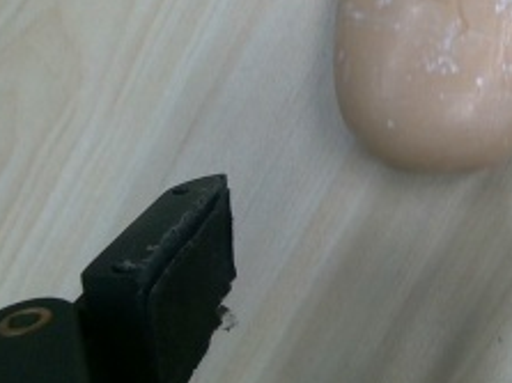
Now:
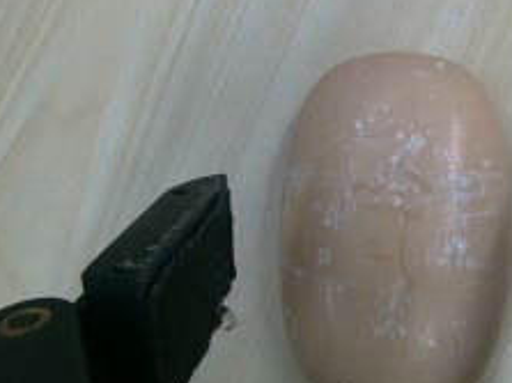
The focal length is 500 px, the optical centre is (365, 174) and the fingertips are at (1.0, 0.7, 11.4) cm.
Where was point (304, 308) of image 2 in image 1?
[359, 47]
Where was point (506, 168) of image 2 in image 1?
out of view
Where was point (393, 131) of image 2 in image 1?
out of view
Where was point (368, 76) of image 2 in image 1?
out of view
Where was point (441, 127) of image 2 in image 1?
out of view
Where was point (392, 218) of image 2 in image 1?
out of view
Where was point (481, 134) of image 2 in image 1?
out of view
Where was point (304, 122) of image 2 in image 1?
out of view
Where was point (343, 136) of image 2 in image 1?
out of view
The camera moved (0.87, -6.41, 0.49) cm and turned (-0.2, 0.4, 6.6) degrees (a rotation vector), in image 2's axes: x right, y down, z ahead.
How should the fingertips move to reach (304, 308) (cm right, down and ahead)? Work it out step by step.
Same point in image 1: (359, 47)
Lens distortion: small
With the camera's turn undone = (359, 47) rotated by (0.2, -0.4, -6.6) degrees = (341, 47)
Parallax in y = 47 - 308 = -261 px
Pixels from centre = 47 - 174 = -127 px
Depth = (focal length × move down - pixels from centre × move ahead) / parallax = (500 × (-6.41) - (-127) × 0.49) / (-261) = (-3205 - (-62.23)) / (-261) = -3142.77 / (-261) = 12.0 cm
Right of the camera = (x - centre x) × depth / focal length = (304 - 365) × 12.0 / 500 = -1.5 cm
Down from the camera = (y - centre y) × depth / focal length = (308 - 174) × 12.0 / 500 = 3.2 cm
Offset = (right, down, depth) - fingertips = (-1.5, 3.2, 12.0) - (1.0, 0.7, 11.4) = (-2.5, 2.5, 0.6) cm
Between the fingers? no
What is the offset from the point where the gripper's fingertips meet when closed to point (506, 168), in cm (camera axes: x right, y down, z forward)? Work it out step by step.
Same point in image 1: out of view, so can't triangulate
Estimated depth ≈ 12.3 cm
Right of the camera = (x - centre x) × depth / focal length = (506 - 365) × 12.3 / 500 = 3.5 cm
Down from the camera = (y - centre y) × depth / focal length = (168 - 174) × 12.3 / 500 = -0.1 cm
Offset = (right, down, depth) - fingertips = (3.5, -0.1, 12.3) - (1.0, 0.7, 11.4) = (2.5, -0.8, 0.9) cm
Between the fingers? maybe
